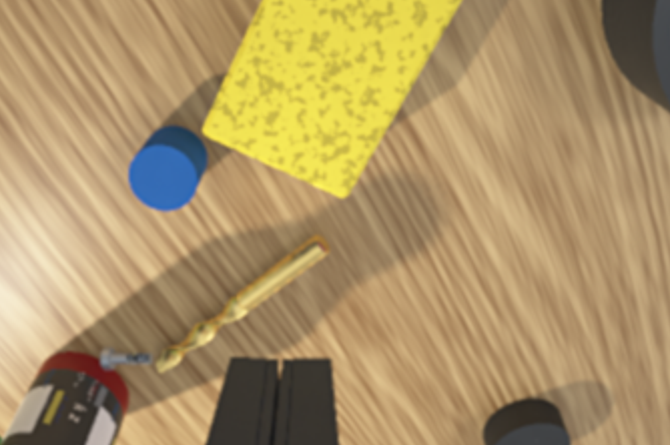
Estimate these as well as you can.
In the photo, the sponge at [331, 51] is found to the right of the gripper.
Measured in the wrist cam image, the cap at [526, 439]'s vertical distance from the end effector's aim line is 16.1 centimeters down.
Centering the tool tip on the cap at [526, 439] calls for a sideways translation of 11.7 centimeters to the right.
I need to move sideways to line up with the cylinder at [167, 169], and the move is 5.5 centimeters to the left.
